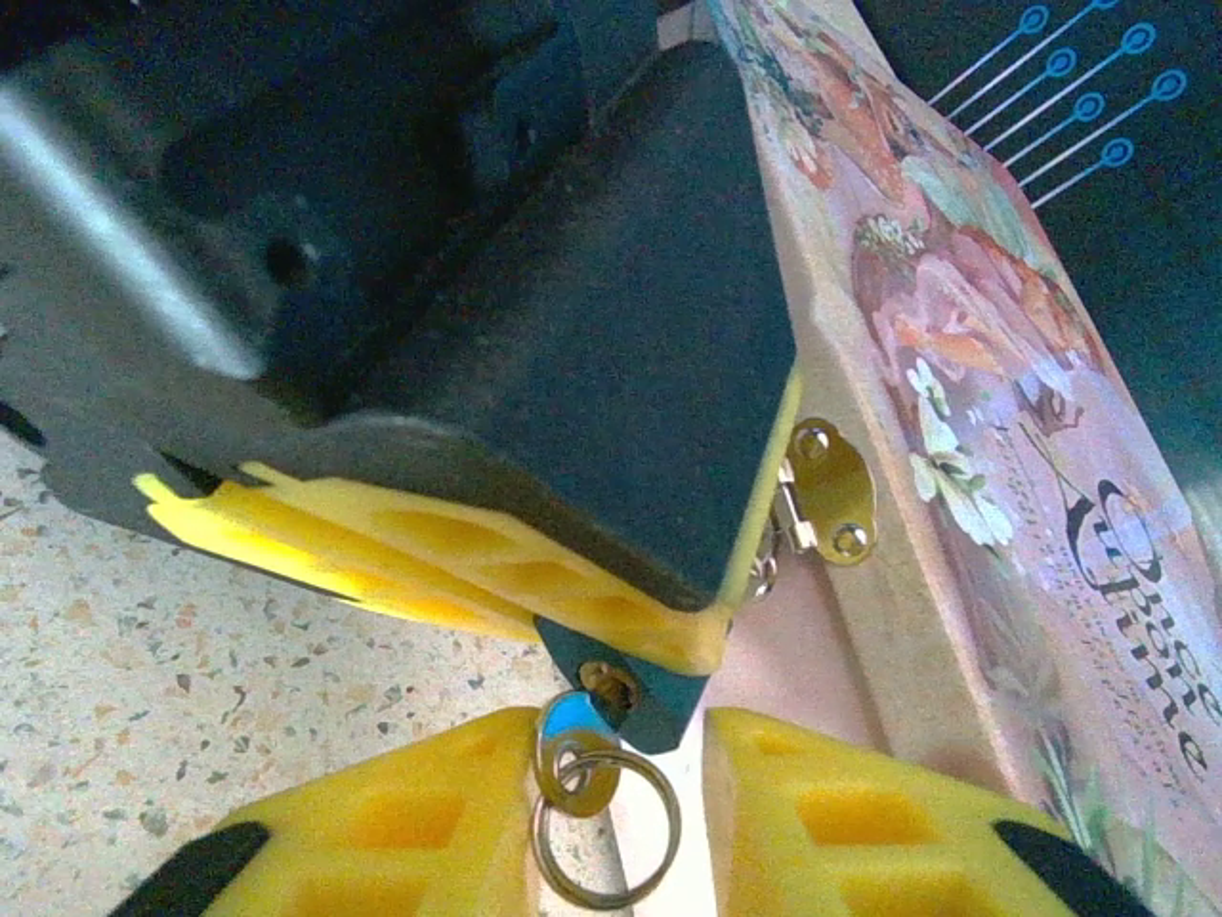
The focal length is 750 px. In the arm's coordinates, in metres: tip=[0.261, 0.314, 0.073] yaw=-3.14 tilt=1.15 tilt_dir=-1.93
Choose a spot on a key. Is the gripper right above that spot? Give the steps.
Key: at (568, 728)
Where the gripper would land: (624, 744)
Gap right in the image ≈ -0.007 m
Gap up in the image ≈ 0.001 m
Image right, in the arm's axes = (cos(yaw), sin(yaw)) = (cos(-3.14), sin(-3.14)) = (-1.000, -0.002)
Image up, in the arm's axes = (-sin(yaw), cos(yaw)) = (0.002, -1.000)
Move = gap right × image right + gap up × image up = -0.007 × (-1.000, -0.002) + 0.001 × (0.002, -1.000) = (0.007, -0.001) m
Target = tip + move = (0.261, 0.314) + (0.007, -0.001) = (0.268, 0.313) m
Distance to move = √(0.007² + (-0.001)²) = 0.007 m
Lined up (within 0.02 m)? 0.007 < 0.02, so yes
